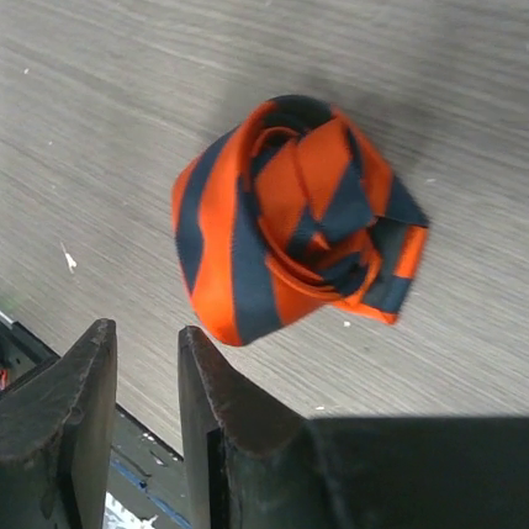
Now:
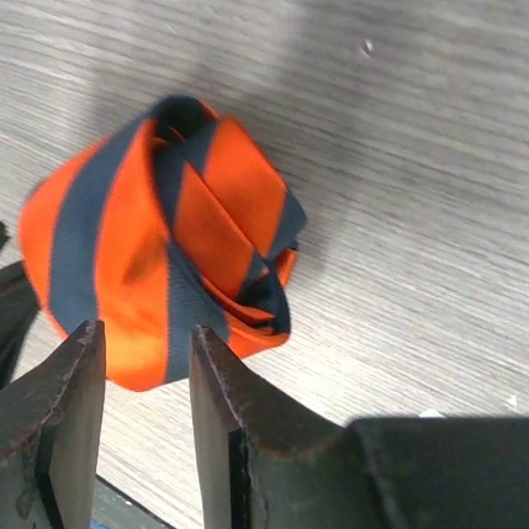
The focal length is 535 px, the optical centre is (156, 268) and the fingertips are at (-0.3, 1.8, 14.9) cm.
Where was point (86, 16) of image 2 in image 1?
[266, 20]
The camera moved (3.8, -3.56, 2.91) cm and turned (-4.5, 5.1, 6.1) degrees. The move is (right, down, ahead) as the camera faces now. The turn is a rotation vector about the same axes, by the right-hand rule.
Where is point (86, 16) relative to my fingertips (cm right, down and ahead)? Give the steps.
Match in image 1: (266, 20)
Lens distortion: small
With the camera's turn undone = (266, 20) rotated by (4.5, -5.1, -6.1) degrees = (191, -38)
Disparity in x = 191 - 86 = 105 px
Pixels from centre = 191 - 156 = 35 px
Depth = (focal length * move right - pixels from centre * move ahead) / disparity = (535 * 3.8 - 35 * 2.91) / 105 = (2033 - 101.85) / 105 = 1931.15 / 105 = 18.4 cm
Right of the camera = (x - centre x) * depth / focal length = (86 - 156) * 18.4 / 535 = -2.4 cm
Down from the camera = (y - centre y) * depth / focal length = (16 - 268) * 18.4 / 535 = -8.7 cm
Offset = (right, down, depth) - fingertips = (-2.4, -8.7, 18.4) - (-0.3, 1.8, 14.9) = (-2.1, -10.5, 3.5) cm
If I closed now, would that point be between the fingertips? no
